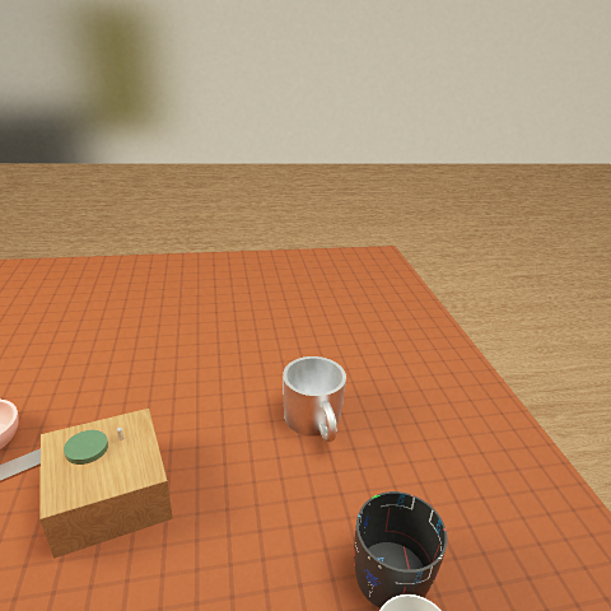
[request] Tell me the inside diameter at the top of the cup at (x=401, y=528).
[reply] 7.0 centimeters.
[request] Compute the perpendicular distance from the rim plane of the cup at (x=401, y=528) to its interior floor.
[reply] 6.2 centimeters.
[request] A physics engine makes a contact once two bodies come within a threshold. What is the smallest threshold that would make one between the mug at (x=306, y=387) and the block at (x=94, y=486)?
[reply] 14.6 centimeters.
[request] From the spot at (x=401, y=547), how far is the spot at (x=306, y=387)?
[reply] 22.5 centimeters.
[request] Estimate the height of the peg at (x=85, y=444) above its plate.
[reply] 0.6 centimeters.
